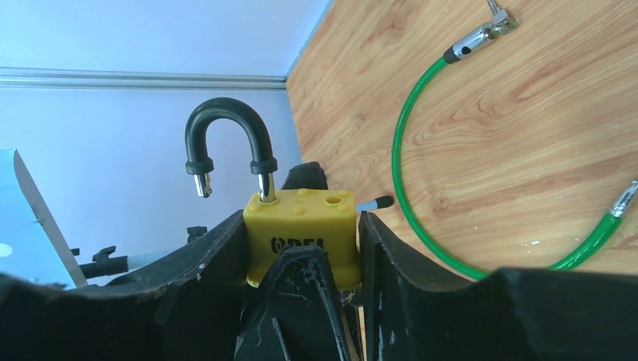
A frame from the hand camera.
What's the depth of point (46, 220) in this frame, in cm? 32.6 centimetres.
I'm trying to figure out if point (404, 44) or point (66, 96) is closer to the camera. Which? Point (404, 44).
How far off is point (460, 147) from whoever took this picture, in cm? 40.4 centimetres.
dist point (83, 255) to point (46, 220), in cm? 39.7 centimetres.
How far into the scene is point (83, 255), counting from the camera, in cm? 65.0 centimetres.
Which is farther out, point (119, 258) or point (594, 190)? Point (119, 258).
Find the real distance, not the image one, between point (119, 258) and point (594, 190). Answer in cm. 57.1 centimetres.
